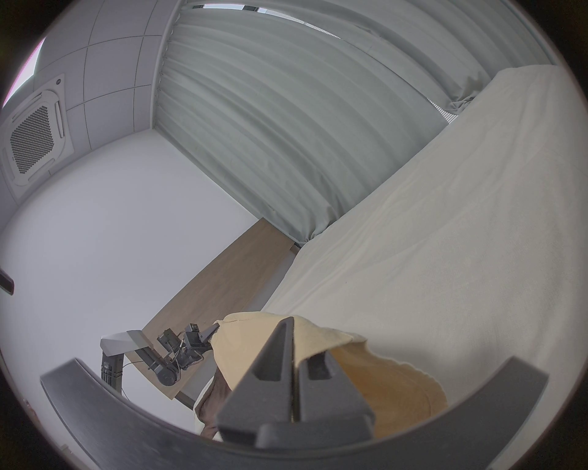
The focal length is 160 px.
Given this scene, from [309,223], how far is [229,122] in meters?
1.069

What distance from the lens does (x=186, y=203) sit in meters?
1.251

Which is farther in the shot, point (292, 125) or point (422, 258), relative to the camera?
point (292, 125)

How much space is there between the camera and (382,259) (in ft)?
1.243

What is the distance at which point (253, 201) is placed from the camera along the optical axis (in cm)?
142.7

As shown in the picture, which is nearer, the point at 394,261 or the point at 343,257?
the point at 394,261

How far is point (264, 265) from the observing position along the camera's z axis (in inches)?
48.73

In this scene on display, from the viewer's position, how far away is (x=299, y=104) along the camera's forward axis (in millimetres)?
798

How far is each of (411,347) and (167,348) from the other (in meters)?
0.585

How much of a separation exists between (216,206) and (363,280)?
1411 mm

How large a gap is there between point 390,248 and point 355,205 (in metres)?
0.730

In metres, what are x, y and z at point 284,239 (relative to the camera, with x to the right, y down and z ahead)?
(-0.082, 0.039, 1.456)

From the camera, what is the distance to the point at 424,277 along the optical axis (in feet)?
0.742

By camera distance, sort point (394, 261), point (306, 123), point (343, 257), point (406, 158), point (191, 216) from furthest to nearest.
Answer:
point (191, 216)
point (306, 123)
point (406, 158)
point (343, 257)
point (394, 261)

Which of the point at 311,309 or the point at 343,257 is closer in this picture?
the point at 311,309

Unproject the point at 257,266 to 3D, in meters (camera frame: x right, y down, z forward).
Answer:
(-0.277, 0.241, 1.201)

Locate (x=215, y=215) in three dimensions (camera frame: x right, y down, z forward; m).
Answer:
(-0.706, -0.184, 1.349)

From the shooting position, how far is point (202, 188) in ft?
4.605

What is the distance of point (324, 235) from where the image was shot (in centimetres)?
111.7

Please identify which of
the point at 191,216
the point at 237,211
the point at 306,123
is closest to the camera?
the point at 306,123

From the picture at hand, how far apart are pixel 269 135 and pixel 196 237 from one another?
3.164 feet

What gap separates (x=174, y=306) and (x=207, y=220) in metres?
0.747

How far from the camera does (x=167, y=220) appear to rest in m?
1.090
